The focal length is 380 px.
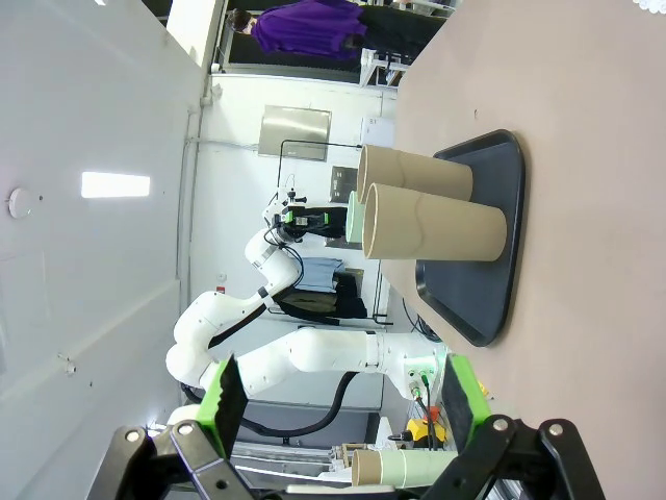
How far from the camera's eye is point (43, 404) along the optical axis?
5.742 ft

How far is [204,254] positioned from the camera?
14.181 ft

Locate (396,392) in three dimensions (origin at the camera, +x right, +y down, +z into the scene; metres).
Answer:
(0.636, 1.441, 3.937)

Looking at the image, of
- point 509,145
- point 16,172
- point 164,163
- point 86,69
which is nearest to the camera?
point 509,145

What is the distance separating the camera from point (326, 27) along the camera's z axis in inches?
77.91

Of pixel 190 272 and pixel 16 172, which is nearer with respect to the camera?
pixel 16 172

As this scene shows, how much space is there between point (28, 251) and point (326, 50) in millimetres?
2284

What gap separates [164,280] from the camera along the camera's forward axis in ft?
12.377

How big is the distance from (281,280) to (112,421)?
108.07 inches

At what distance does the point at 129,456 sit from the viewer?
7.8 centimetres

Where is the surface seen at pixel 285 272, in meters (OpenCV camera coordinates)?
(-0.152, 0.035, 1.074)

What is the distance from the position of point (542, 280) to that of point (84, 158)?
2744 millimetres

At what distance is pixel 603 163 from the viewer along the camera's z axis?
0.249 metres

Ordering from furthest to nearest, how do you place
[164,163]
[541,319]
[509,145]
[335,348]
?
[164,163] → [335,348] → [509,145] → [541,319]

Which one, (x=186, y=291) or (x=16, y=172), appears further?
(x=186, y=291)

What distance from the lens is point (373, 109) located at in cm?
422.9

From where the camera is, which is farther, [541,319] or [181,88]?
[181,88]

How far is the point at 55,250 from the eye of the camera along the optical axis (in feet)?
6.321

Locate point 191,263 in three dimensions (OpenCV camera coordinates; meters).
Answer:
(-1.770, 0.033, 4.327)

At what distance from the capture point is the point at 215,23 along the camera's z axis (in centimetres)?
389.8

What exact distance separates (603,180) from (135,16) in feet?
11.015

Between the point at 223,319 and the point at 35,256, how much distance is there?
5.430 feet

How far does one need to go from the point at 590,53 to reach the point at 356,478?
29.05 inches
